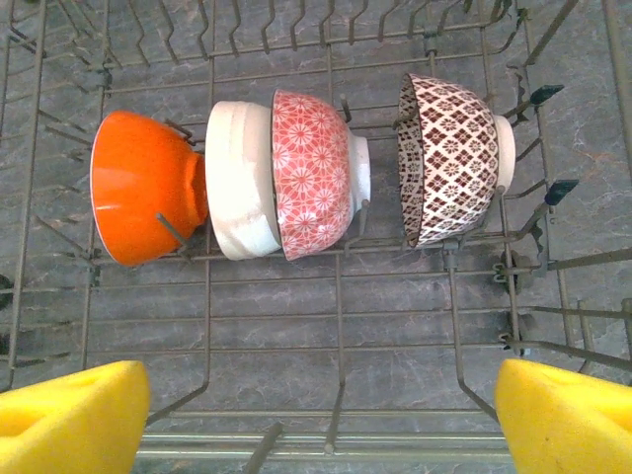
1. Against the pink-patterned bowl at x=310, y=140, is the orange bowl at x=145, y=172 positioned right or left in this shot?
Left.
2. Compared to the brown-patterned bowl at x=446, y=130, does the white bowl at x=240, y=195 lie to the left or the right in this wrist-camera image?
Left.
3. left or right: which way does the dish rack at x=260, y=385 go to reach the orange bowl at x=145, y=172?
Left.
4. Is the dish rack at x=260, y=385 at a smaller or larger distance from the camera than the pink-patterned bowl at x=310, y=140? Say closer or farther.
Farther.
